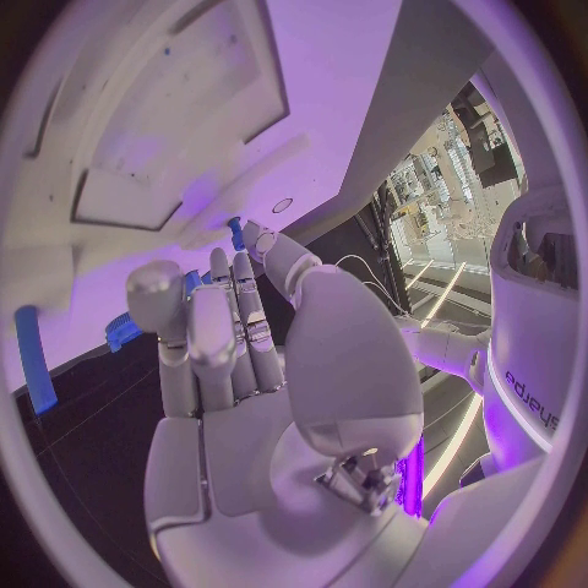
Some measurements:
Compute the norm of the vector from the surface at (156, 238) to the surface at (364, 125). In metres, please. Answer in a sentence.
Between the surface at (156, 238) and the surface at (364, 125), the distance is 0.157 meters.
Which of the surface at (391, 164) and the surface at (398, 230) is the camera farther from? Answer in a sentence.
As for the surface at (391, 164) and the surface at (398, 230), the farther away is the surface at (398, 230).
Is distance camera to the surface at (316, 249) smaller than 0.3 meters? (yes/no)
no
Guess how far the surface at (156, 238) is from the lens. In metres, please. Answer in a sentence.
From the lens, the surface at (156, 238) is about 0.078 meters away.
